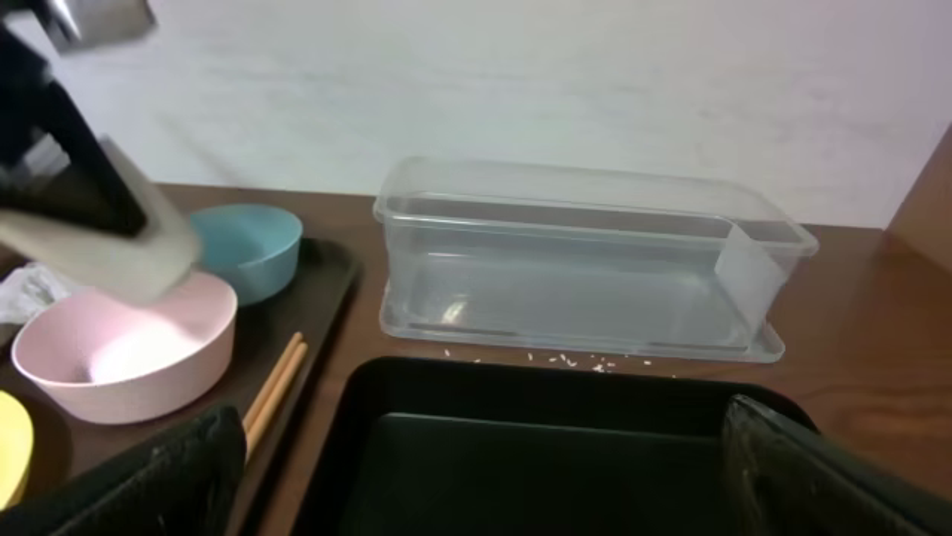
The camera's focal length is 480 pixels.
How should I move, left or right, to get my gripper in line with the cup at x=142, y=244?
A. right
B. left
B. left
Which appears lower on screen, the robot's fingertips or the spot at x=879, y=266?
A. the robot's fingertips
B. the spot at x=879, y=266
A. the robot's fingertips
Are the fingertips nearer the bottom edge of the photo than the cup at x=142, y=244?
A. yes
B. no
A. yes
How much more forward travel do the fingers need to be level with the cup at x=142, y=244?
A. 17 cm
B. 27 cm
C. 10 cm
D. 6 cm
A. 17 cm
